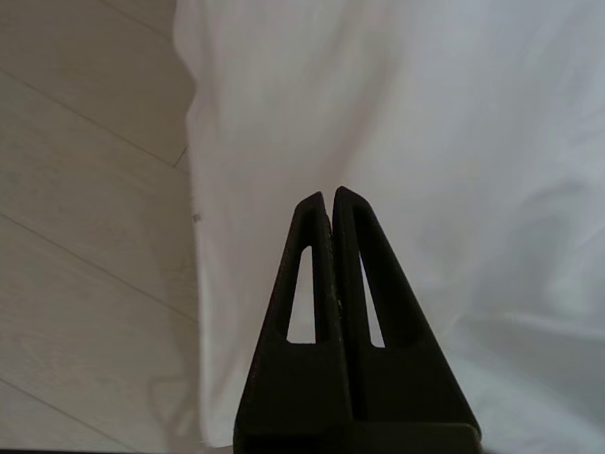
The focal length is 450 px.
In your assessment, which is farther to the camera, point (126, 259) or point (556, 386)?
point (126, 259)

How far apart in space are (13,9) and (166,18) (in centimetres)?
24.3

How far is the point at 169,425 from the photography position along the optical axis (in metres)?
0.647

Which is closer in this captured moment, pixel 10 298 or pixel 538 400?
pixel 538 400

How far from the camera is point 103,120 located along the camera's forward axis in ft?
2.346

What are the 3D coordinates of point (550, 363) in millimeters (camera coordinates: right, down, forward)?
(175, 97, 325)

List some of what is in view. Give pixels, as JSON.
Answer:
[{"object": "hanging duvet", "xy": [470, 144]}]

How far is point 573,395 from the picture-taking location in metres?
0.367

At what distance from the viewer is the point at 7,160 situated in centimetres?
67.3

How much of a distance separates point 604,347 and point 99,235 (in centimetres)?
64.2

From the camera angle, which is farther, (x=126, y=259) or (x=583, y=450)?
(x=126, y=259)

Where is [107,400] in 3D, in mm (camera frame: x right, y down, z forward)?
(-279, 247, 637)

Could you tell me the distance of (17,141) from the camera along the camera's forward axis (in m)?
0.682

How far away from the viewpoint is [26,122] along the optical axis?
689 millimetres

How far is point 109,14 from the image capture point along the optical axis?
75.1 cm

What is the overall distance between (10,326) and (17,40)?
0.453 meters

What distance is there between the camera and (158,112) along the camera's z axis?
28.96 inches

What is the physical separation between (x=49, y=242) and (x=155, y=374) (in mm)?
252
